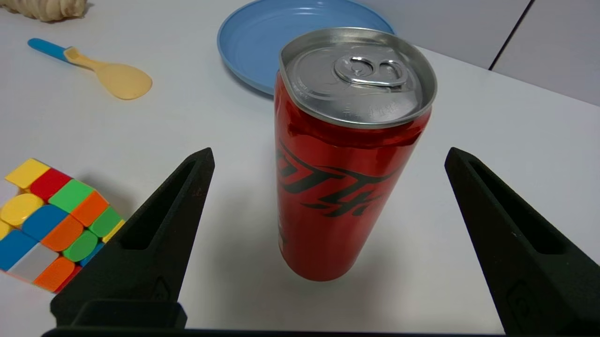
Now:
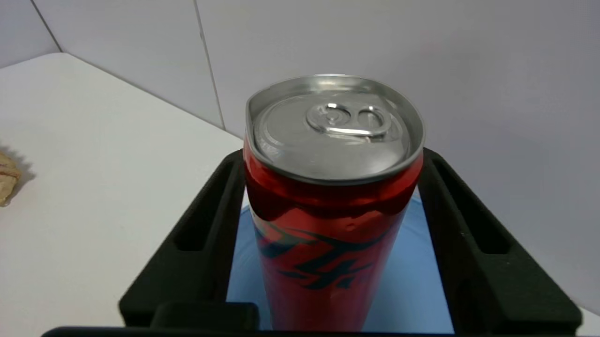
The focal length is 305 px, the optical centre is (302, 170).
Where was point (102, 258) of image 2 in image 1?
[157, 44]
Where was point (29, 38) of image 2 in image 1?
out of view
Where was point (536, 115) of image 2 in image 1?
out of view
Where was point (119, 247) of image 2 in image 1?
[166, 40]
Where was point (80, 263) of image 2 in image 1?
[144, 47]
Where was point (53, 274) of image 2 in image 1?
[130, 51]
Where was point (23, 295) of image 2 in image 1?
[116, 58]
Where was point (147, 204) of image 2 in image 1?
[177, 22]
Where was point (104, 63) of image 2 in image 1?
out of view
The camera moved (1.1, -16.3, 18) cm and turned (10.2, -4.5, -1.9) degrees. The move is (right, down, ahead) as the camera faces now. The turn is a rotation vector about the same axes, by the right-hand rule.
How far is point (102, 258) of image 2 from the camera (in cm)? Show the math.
Match in image 1: (157, 44)
Lens distortion: small
Corrected for the turn = (157, 44) rotated by (-10.2, 4.5, 1.9) degrees = (195, 103)
Disparity in y = 103 - 258 = -155 px
Pixels from centre = 103 - 170 = -67 px
Depth = (focal length * move down - pixels from centre * move ahead) / disparity = (305 * (-16.3) - (-67) * 18) / (-155) = (-4971.5 - (-1206)) / (-155) = -3765.5 / (-155) = 24.3 cm
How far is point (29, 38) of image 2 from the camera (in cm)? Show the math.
Match in image 1: out of view, so can't triangulate
Depth by eye: about 47.4 cm
